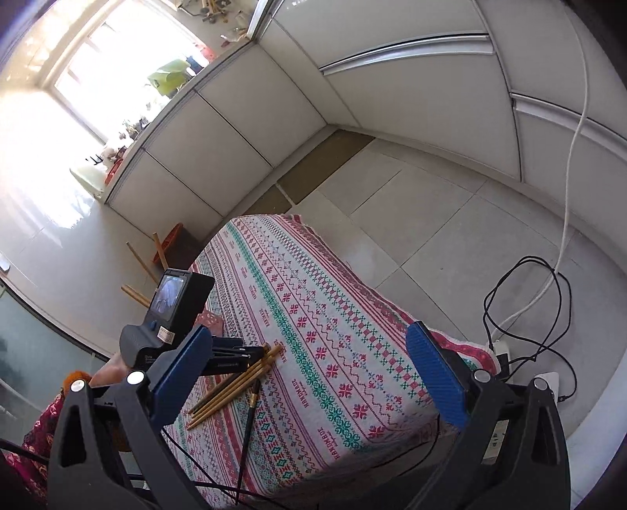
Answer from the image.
The spot at pixel <164, 120> sits 91.4 centimetres from the camera.
The actual distance between the spot at pixel <226, 249> and the spot at pixel <164, 120> is close to 91.4 centimetres.
The depth at the spot at pixel <336, 135> is 124.6 centimetres.
The estimated depth of the spot at pixel <412, 294> from the camera is 51.0 centimetres.
The vector from the spot at pixel <127, 175> to the spot at pixel <319, 300> has a length of 130.4 centimetres.
Between the spot at pixel <226, 249> and the spot at pixel <269, 396>, the one that lies farther from the camera is the spot at pixel <226, 249>.
The direct distance between the spot at pixel <336, 135> and the spot at pixel <269, 396> works out to 133.1 centimetres.
Between the spot at pixel <319, 300> and the spot at pixel <127, 175>, the nearer to the camera turns out to be the spot at pixel <319, 300>.
